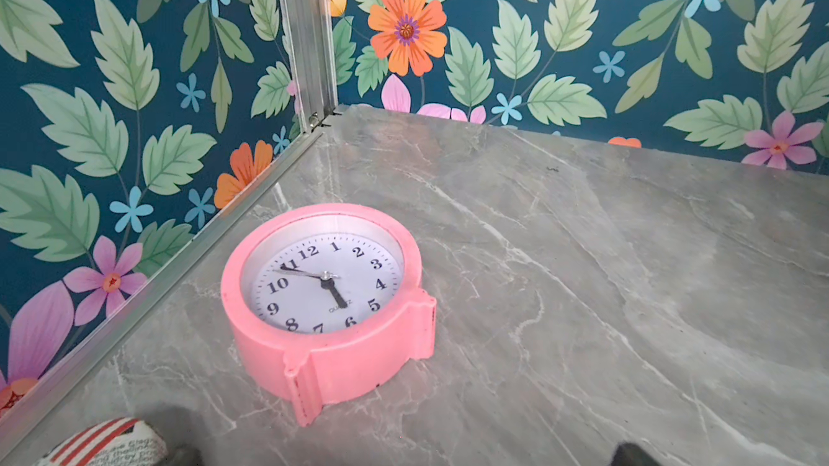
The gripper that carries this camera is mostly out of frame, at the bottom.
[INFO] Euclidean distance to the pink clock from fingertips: 0.126 meters
